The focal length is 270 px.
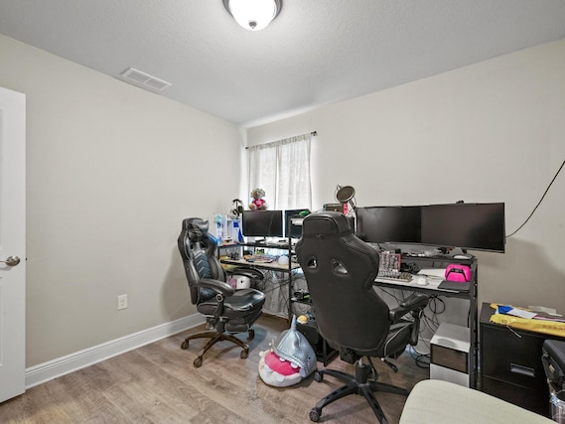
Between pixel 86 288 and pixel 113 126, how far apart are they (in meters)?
1.48

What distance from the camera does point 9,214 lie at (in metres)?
1.90

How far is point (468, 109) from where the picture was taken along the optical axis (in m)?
2.32

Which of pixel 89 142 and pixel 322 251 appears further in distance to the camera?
pixel 89 142

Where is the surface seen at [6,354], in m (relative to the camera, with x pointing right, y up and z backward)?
(-1.85, -0.96, -1.85)

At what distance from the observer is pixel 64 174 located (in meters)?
2.27

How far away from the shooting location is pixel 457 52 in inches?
83.2

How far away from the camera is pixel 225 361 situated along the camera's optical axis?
7.67 feet

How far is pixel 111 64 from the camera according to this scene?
7.71 ft

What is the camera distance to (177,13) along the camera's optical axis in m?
1.76

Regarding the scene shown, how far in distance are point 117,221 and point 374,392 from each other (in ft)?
8.50

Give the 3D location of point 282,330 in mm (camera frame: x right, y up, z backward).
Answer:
(2, -1310, -3001)

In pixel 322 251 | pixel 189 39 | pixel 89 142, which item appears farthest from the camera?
pixel 89 142

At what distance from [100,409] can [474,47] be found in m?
3.69

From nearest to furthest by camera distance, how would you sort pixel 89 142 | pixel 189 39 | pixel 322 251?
1. pixel 322 251
2. pixel 189 39
3. pixel 89 142

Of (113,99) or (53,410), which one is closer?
(53,410)

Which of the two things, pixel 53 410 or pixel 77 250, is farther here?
pixel 77 250

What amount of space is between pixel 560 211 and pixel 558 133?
22.6 inches

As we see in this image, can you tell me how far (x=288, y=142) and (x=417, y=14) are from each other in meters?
1.97

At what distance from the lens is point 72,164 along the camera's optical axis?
232 centimetres

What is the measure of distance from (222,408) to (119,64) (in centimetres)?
280

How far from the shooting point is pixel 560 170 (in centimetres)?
195

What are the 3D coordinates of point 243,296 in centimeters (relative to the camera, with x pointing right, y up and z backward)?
(-36, -79, -255)
